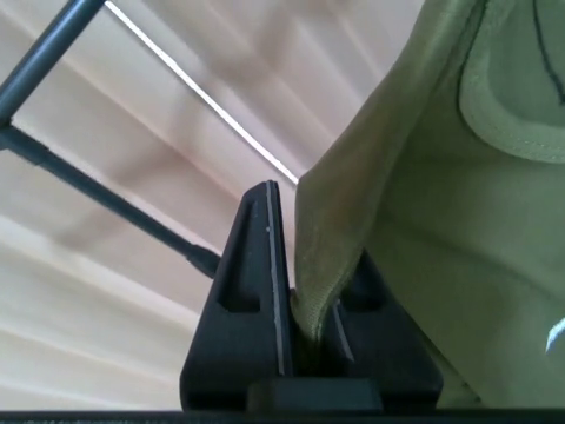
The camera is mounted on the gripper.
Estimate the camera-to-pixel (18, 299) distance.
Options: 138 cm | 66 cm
66 cm
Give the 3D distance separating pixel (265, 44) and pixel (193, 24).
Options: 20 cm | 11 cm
11 cm
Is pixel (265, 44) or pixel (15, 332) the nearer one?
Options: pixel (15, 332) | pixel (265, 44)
pixel (265, 44)
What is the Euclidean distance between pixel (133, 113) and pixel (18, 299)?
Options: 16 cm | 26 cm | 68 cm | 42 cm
42 cm
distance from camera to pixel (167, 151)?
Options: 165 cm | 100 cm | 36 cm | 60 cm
60 cm
